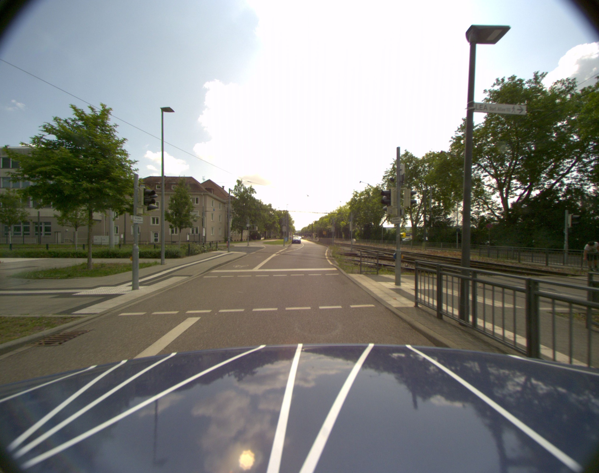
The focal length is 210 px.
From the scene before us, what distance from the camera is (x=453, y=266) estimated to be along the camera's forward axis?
33.9 ft

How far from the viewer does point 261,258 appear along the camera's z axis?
16.2 m

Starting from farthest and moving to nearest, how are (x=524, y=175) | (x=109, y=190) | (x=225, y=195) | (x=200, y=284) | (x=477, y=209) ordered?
1. (x=225, y=195)
2. (x=477, y=209)
3. (x=524, y=175)
4. (x=109, y=190)
5. (x=200, y=284)

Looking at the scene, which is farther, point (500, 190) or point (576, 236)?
point (500, 190)

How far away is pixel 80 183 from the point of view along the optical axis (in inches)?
363

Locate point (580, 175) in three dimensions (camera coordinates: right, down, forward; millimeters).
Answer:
(25352, -5713, 19031)

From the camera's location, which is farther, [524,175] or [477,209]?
[477,209]

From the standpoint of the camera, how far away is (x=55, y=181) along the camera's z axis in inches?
326

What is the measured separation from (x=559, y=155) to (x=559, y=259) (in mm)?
14354

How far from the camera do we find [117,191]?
9.81 m

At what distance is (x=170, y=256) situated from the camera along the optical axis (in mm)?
14598

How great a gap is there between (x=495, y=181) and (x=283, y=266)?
34910 millimetres

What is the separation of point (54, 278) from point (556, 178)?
135ft

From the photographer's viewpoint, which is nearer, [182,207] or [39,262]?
[39,262]

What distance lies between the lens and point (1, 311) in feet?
16.2

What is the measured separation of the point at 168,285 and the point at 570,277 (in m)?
14.1

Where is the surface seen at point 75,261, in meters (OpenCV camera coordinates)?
(-14.07, 1.41, 13.13)

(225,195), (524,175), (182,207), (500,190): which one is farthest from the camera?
(225,195)

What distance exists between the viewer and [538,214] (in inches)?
864

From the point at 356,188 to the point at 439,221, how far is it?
115 ft

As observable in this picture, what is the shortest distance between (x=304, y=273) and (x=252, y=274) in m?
2.39

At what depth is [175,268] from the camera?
35.0 ft

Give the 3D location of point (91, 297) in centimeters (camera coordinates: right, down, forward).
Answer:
(-604, 168, 606)
